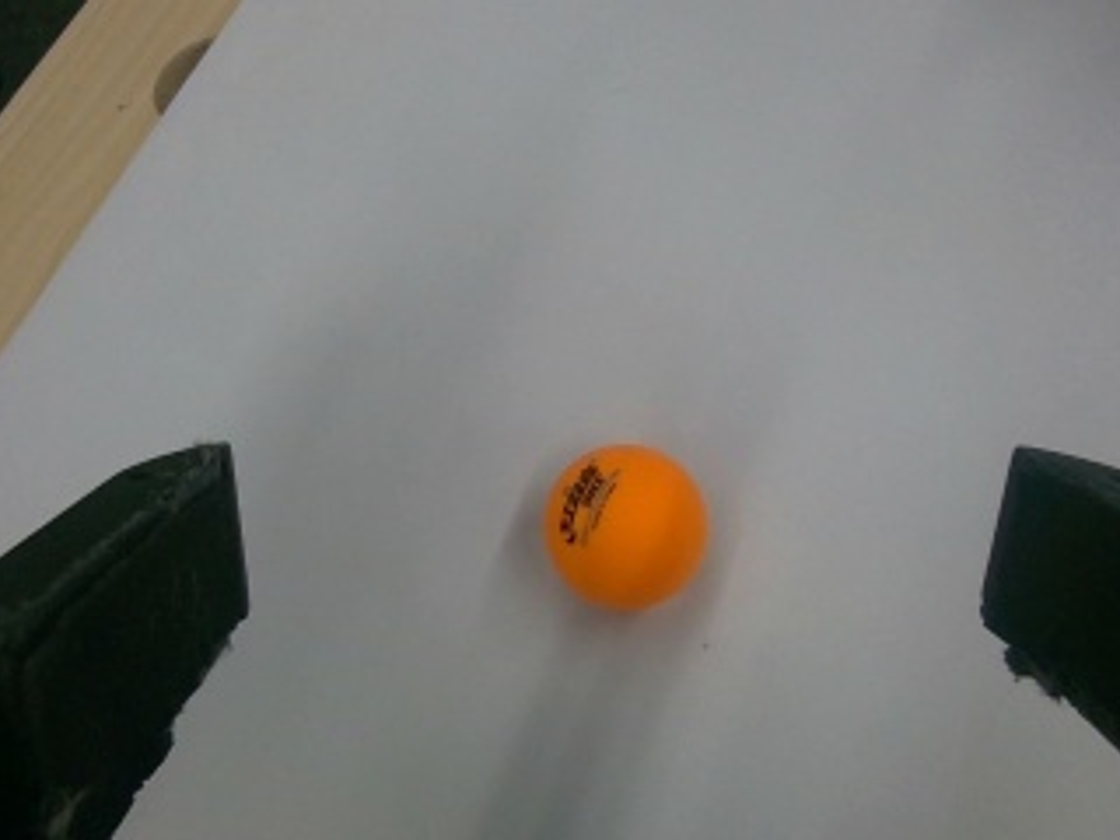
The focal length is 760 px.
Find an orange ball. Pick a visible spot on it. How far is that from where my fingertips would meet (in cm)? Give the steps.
Where the fingertips would meet: at (610, 470), depth ≈ 11.4 cm
Orange ball: at (624, 526), depth ≈ 17.6 cm
Ahead = object depth - fingertip depth = 17.6 - 11.4 = 6.2 cm
Right of the fingertips ≈ 0.9 cm
Down from the fingertips ≈ 1.7 cm
Total distance = √(ahead² + right² + down²) = √(6.2² + 0.9² + 1.7²) = 6.5 cm
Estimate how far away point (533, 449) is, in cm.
23.0
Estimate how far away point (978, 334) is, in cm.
22.4
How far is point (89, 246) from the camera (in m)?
0.28
